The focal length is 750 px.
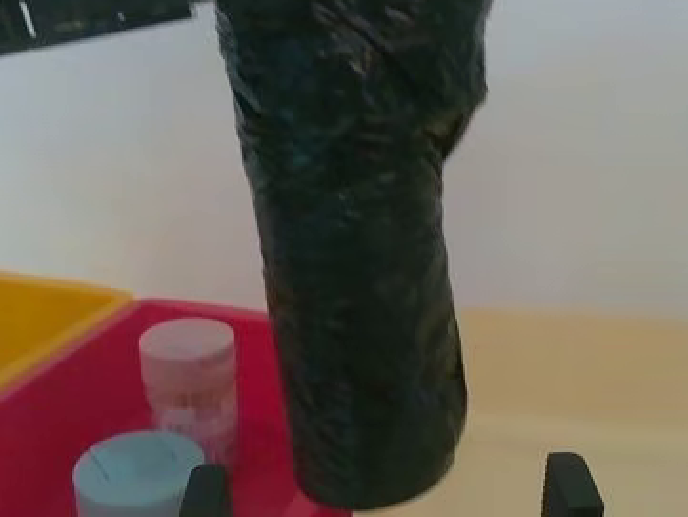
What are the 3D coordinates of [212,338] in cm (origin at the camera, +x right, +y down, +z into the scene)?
(-6.9, 4.3, 39.4)

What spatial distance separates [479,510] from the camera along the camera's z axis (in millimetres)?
389

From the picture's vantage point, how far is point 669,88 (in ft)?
1.406

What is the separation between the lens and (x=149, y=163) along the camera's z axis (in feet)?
1.758

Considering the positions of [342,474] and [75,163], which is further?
[75,163]

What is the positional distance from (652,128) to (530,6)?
0.327 feet

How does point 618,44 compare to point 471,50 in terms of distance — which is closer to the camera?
point 471,50

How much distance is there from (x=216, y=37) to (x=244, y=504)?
29.0 cm

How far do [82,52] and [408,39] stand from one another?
0.421m

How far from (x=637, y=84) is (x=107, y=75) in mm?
341

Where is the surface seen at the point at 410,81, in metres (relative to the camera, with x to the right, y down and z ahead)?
(0.014, -0.037, 0.160)

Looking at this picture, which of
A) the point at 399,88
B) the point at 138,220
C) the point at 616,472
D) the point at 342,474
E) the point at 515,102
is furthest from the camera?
the point at 138,220

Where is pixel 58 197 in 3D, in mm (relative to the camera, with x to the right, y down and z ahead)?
(-214, -45, 569)

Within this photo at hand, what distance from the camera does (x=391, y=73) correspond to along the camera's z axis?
158 millimetres

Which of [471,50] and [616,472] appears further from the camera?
[616,472]

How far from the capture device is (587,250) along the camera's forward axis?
47.0 cm

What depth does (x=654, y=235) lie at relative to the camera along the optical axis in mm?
456

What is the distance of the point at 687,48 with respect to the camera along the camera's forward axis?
0.419 metres

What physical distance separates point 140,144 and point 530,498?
0.349m

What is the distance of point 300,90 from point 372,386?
70mm

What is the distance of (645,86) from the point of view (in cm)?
43.1

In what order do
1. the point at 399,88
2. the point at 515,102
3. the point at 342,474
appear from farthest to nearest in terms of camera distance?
the point at 515,102 > the point at 342,474 > the point at 399,88

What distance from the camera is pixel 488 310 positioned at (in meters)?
0.452
